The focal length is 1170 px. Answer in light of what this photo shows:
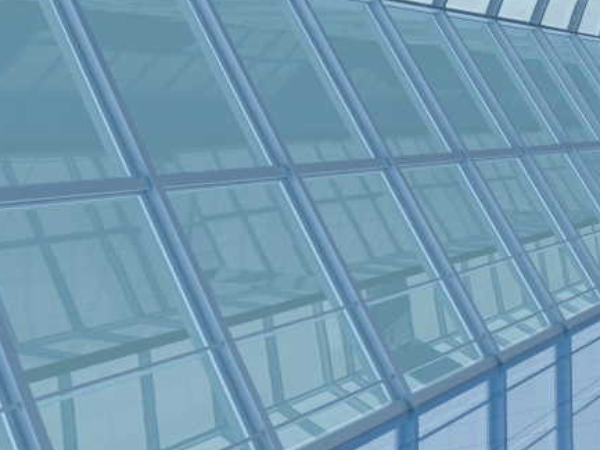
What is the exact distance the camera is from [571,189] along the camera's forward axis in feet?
110

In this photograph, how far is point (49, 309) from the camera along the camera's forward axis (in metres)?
50.2

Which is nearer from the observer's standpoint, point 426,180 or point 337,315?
point 426,180

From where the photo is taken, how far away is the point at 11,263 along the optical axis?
51291mm

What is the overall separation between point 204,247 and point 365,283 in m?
8.53

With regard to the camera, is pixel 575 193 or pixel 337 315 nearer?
pixel 575 193

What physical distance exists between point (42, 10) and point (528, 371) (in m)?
43.1

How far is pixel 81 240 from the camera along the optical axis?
49.0m

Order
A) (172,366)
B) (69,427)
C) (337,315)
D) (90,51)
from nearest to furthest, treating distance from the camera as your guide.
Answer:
(90,51) < (337,315) < (172,366) < (69,427)

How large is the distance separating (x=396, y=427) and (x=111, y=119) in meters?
3.24

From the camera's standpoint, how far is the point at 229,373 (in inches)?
359

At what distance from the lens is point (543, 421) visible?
7.86 meters

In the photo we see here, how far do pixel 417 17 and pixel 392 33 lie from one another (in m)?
24.0

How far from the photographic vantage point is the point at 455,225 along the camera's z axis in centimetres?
3484

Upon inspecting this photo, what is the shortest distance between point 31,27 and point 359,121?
133ft

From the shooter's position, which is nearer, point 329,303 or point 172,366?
point 329,303

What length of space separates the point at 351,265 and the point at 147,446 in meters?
13.2

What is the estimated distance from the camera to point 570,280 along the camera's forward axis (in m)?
32.5

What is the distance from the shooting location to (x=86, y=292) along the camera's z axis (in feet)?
161

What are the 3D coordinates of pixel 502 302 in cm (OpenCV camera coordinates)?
(559, 205, 3357)

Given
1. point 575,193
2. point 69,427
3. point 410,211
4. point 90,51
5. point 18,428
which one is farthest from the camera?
point 69,427

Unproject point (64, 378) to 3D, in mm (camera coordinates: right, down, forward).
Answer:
(-9053, 5582, 49847)

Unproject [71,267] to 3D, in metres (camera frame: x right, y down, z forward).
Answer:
(-8.96, 1.43, 49.42)
